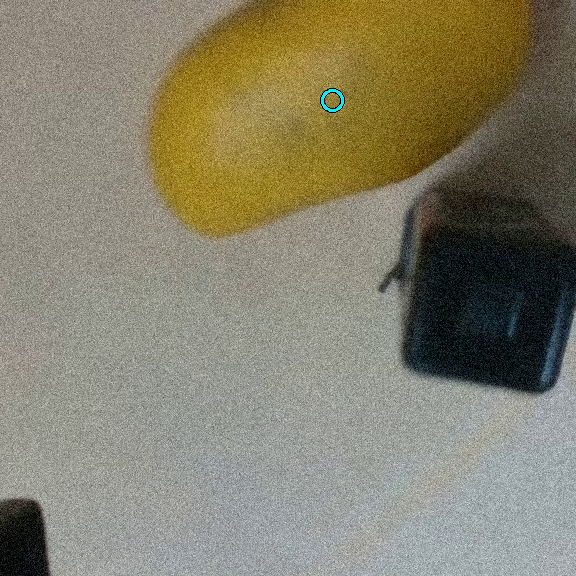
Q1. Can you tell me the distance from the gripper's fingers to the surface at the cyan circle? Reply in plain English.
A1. 4.4 inches, roughly.

